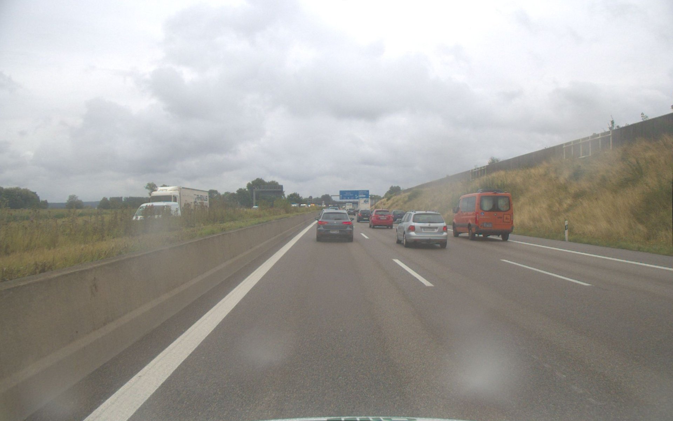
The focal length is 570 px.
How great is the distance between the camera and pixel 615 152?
47.4 m

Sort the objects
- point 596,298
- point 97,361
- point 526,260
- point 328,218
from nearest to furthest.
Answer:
point 97,361 → point 596,298 → point 526,260 → point 328,218

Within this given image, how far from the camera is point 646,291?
36.2 feet

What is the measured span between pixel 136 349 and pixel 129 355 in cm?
23

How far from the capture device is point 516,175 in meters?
69.3

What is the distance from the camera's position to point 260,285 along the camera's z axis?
11321 mm

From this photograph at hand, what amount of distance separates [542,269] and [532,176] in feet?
164

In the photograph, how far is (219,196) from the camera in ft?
75.1

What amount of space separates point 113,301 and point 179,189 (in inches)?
2309

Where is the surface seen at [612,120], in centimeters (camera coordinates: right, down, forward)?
(2599, -797, 5438)

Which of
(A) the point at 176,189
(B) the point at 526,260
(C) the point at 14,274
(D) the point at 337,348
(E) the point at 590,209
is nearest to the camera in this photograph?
(C) the point at 14,274

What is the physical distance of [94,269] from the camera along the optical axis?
18.2ft

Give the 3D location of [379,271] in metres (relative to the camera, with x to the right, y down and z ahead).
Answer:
(0.93, 1.51, 14.01)

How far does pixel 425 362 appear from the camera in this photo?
570 centimetres

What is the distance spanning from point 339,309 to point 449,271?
6.29 metres

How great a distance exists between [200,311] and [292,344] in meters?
2.41

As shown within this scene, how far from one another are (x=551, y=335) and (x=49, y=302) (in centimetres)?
567

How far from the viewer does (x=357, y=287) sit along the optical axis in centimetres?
1110

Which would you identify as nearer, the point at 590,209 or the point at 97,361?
the point at 97,361

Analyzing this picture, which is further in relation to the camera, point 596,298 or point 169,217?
point 169,217

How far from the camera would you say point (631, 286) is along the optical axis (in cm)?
1177

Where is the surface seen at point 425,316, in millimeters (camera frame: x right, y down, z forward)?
(1201, 1504, 8183)
